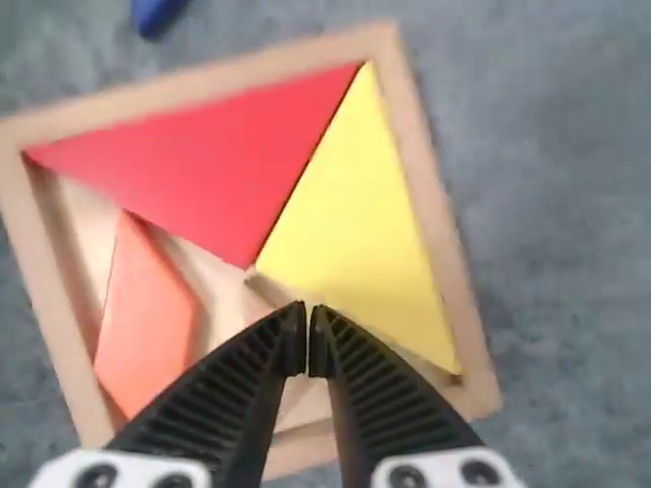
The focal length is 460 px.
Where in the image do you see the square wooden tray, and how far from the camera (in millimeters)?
[435,203], 137 millimeters

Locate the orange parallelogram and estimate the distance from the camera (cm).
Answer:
(148,320), 13.2 cm

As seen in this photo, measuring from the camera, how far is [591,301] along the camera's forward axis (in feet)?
0.49

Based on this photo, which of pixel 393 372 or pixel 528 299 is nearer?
pixel 393 372

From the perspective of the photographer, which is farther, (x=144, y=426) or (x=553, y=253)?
(x=553, y=253)

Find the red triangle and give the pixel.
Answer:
(193, 167)

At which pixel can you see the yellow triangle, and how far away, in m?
(356, 245), 0.135 m

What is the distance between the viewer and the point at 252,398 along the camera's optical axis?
0.09m

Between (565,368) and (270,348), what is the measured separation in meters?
0.10

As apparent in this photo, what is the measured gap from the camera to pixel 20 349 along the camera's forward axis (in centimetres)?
13.7

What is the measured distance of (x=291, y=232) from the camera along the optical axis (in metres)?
0.13

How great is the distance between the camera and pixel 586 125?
14.6 centimetres

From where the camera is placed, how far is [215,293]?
0.14 m

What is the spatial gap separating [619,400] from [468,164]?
9.4 cm

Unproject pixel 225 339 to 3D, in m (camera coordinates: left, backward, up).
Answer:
(0.033, -0.138, -0.029)

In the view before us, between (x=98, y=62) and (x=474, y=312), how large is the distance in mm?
135

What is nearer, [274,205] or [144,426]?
[144,426]

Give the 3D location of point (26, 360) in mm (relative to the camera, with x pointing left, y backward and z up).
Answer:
(92, -138, -35)

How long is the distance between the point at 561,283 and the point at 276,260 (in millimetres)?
92

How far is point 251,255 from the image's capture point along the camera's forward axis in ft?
0.43

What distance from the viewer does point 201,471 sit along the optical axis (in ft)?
0.23
